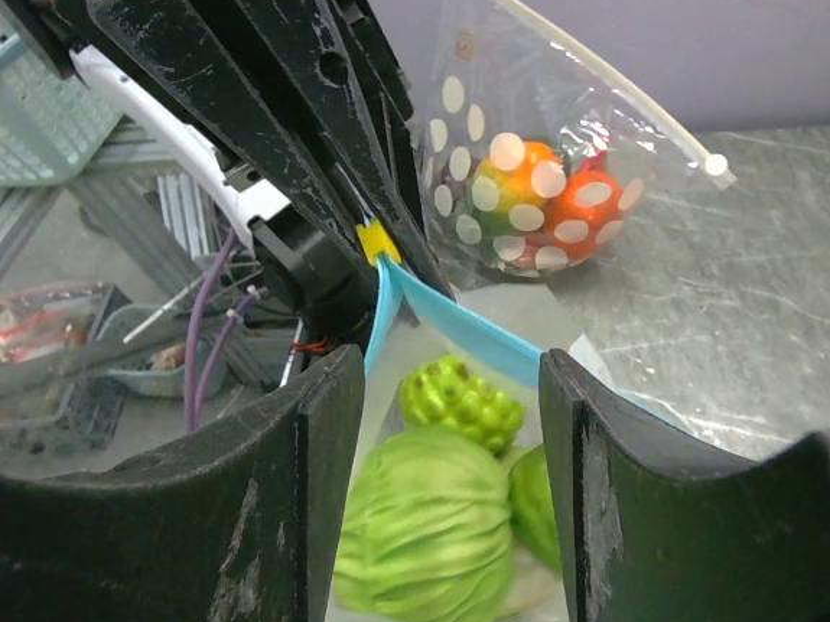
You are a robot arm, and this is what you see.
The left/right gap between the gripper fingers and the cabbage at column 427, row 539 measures 1.5 cm to the left.
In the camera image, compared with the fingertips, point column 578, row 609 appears lower.
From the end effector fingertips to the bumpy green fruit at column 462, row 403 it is 17.6 cm.
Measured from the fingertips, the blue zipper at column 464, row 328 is 2.6 cm away.
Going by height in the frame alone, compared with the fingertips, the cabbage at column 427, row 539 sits lower.
